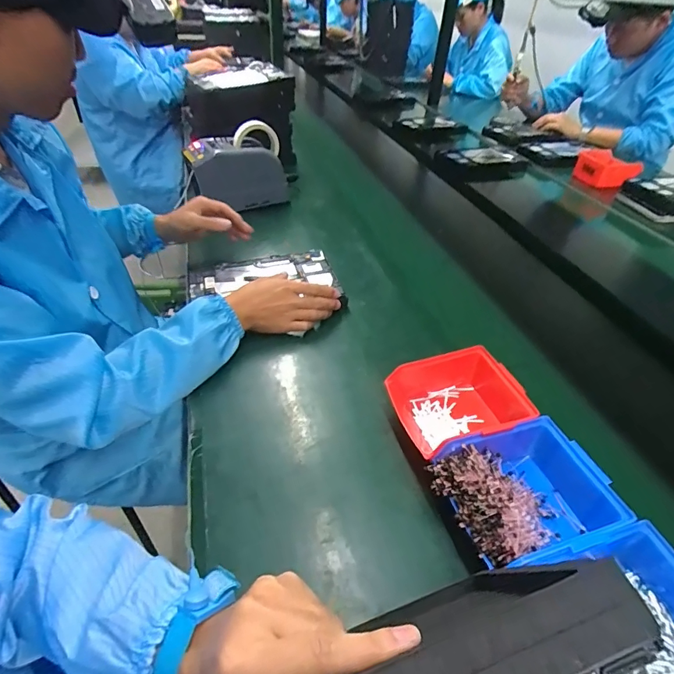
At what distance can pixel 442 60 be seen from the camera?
1679mm

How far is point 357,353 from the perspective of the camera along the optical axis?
2.009 ft

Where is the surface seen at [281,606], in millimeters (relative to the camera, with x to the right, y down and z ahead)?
(-31, 150, 229)

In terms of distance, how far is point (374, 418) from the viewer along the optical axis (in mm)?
520

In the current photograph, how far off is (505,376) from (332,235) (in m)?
0.518

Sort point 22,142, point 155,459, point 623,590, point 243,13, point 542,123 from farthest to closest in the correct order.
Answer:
point 243,13, point 542,123, point 155,459, point 22,142, point 623,590

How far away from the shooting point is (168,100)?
141.5 cm

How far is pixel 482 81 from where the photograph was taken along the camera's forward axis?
6.327ft

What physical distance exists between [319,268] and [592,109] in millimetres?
1478

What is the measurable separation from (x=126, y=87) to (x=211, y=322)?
4.504 ft

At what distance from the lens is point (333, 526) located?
0.423 meters

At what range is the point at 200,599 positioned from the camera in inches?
10.73

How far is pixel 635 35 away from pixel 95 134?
1912mm

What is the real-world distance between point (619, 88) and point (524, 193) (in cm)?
44.1

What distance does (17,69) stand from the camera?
1.372ft

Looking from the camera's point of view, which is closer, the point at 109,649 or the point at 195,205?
the point at 109,649

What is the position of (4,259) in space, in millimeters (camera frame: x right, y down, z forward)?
(-350, -82, 434)

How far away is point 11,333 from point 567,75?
6.385 ft

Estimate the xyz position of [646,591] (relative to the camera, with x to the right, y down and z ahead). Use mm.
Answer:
(270, 222, 359)

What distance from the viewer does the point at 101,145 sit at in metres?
1.627

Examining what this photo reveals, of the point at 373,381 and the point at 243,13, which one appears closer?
the point at 373,381

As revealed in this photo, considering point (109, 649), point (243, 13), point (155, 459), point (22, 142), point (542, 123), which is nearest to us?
point (109, 649)
